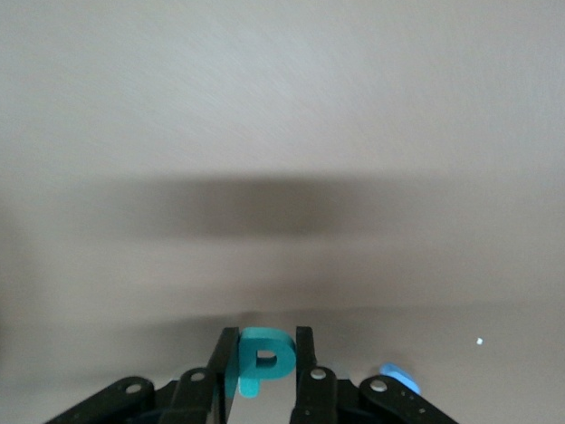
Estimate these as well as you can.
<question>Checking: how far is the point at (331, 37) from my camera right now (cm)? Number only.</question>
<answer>15.3</answer>
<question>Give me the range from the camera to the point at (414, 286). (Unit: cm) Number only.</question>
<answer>17.9</answer>
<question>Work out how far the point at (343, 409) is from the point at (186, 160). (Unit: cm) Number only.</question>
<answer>11.9</answer>
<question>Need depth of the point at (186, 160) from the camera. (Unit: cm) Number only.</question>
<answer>16.2</answer>
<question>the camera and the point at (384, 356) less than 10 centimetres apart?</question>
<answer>No.</answer>
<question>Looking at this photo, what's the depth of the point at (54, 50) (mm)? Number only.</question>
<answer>151</answer>
